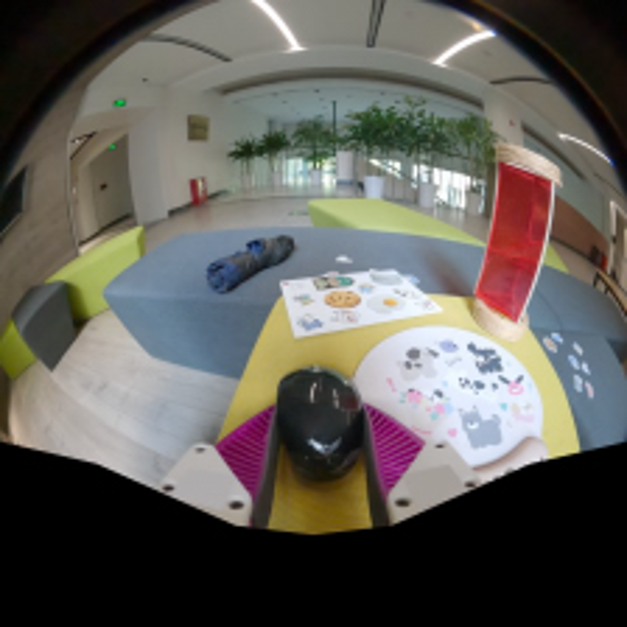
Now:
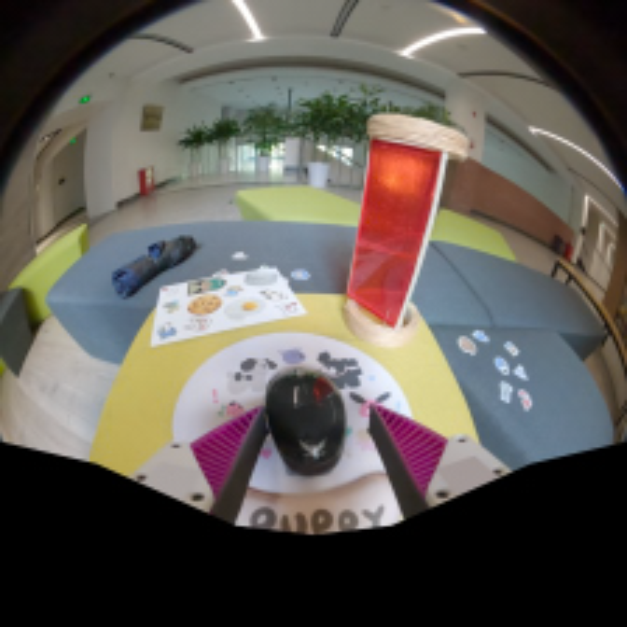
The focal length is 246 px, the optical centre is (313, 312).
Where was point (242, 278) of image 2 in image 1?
[367, 277]
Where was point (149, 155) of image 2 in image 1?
[199, 165]
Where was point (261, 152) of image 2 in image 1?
[313, 166]
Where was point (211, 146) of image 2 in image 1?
[261, 159]
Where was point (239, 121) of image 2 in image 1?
[288, 134]
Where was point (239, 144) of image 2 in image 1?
[289, 157]
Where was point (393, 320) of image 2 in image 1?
[516, 317]
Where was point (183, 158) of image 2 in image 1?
[234, 169]
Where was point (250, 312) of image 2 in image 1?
[393, 307]
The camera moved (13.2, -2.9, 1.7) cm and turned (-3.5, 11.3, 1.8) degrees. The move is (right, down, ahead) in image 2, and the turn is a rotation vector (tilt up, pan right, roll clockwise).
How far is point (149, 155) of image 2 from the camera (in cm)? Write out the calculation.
In image 1: (199, 165)
Lens distortion: too large to triangulate
Estimated depth ~ 358.8 cm
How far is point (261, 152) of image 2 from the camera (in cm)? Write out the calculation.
In image 1: (313, 166)
Lens distortion: too large to triangulate
Estimated depth ~ 483.0 cm
